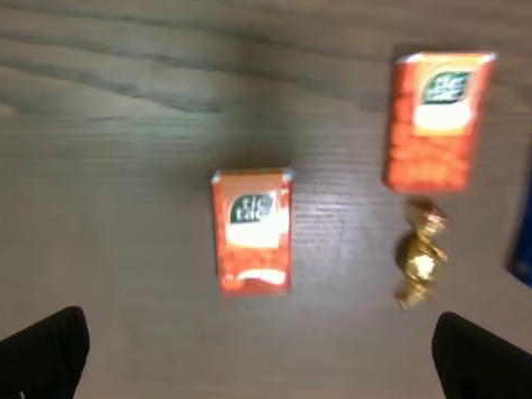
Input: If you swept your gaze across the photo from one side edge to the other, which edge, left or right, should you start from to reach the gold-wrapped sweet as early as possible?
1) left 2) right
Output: 2
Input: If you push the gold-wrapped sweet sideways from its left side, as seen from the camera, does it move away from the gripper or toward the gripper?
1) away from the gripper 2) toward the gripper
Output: 1
